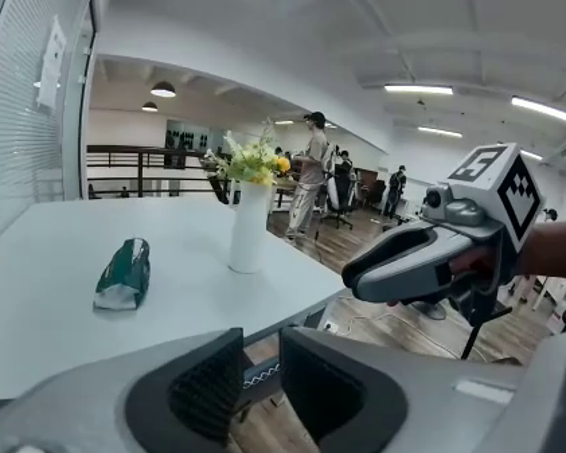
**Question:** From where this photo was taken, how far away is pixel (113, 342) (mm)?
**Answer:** 230 mm

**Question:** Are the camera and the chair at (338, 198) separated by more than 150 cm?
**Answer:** yes

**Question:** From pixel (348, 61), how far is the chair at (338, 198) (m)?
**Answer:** 2.944 m

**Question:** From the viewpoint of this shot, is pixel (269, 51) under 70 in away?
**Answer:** no

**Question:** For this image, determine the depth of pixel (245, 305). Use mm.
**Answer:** 402 mm

